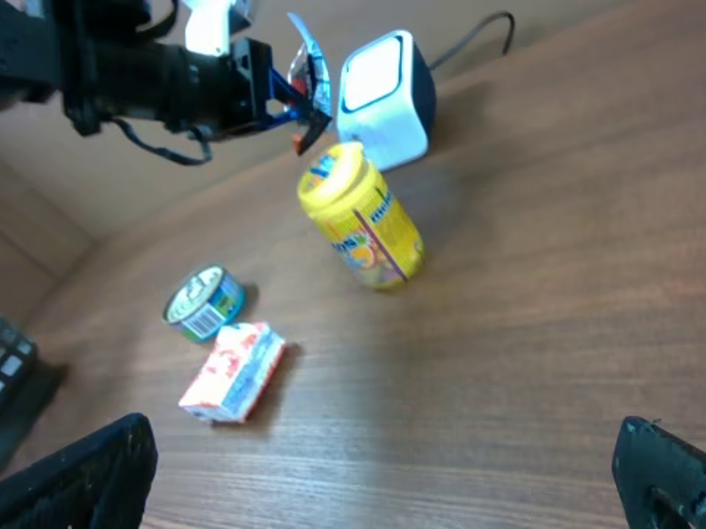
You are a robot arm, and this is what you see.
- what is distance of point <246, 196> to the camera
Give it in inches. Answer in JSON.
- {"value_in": 27.1}
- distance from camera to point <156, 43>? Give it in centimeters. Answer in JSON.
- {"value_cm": 35.2}
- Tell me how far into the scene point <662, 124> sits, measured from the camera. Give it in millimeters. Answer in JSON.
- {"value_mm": 305}
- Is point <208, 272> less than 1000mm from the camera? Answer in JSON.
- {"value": true}
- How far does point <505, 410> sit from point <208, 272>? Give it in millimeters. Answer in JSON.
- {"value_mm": 339}
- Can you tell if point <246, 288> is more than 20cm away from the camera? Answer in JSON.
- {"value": true}
